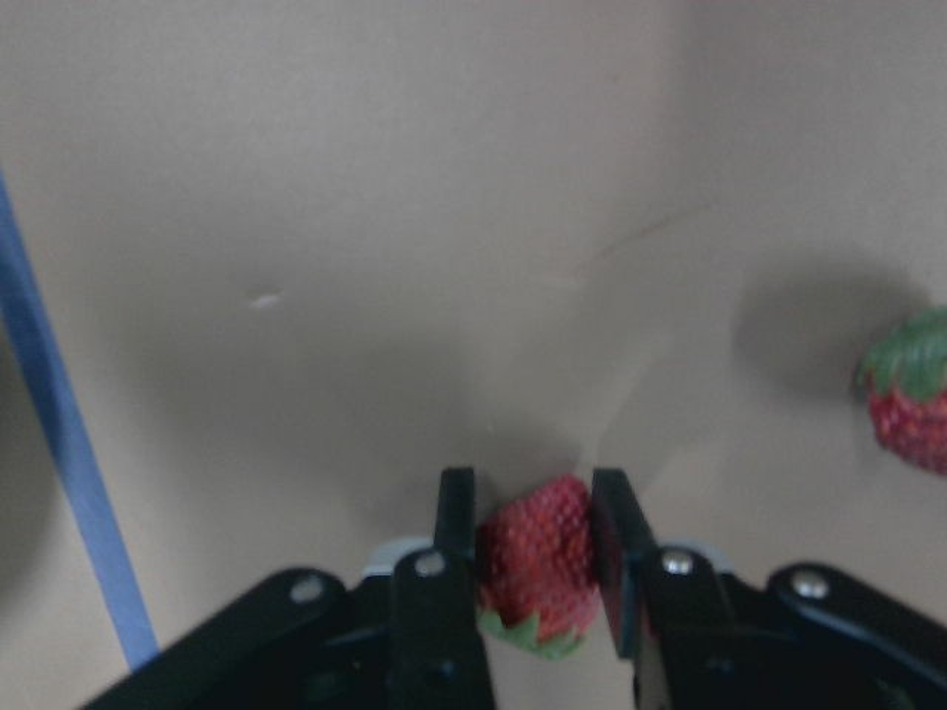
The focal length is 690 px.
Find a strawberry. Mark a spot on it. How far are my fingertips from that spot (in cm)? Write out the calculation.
Where the fingertips would meet: at (535, 520), depth ≈ 15.9 cm
Strawberry: at (537, 587), depth ≈ 10.8 cm
Forward = object depth - fingertip depth = 10.8 - 15.9 = -5.1 cm
Right of the fingertips ≈ -0.3 cm
Down from the fingertips ≈ -0.2 cm
Total distance = √(forward² + right² + down²) = √((-5.1)² + (-0.3)² + (-0.2)²) = 5.1 cm
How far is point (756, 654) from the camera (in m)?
0.092
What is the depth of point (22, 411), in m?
0.176
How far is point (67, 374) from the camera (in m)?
0.177
